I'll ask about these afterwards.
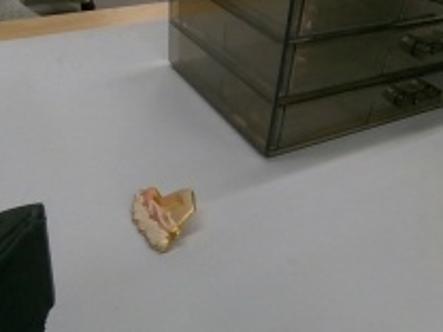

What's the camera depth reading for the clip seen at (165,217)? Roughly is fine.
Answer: 9 in
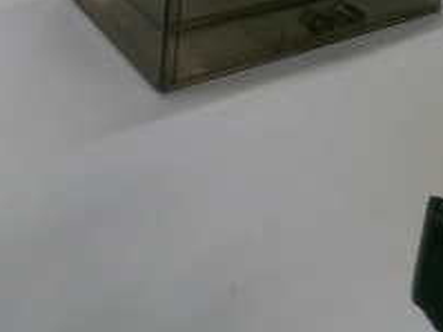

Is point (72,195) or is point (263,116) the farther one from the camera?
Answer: Point (263,116)
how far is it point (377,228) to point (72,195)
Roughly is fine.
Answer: 5 in
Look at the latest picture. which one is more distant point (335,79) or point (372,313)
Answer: Point (335,79)
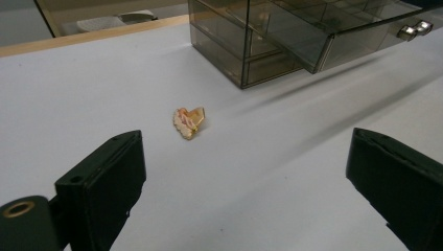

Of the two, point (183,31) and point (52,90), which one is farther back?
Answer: Point (183,31)
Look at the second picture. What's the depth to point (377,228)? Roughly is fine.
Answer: 9 in
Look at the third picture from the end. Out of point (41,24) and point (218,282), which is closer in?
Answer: Point (218,282)
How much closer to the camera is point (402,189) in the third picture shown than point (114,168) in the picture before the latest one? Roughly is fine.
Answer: 6 in
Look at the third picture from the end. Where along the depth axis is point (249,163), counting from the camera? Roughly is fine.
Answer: 11 in
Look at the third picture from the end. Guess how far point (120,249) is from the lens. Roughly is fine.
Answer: 8 in
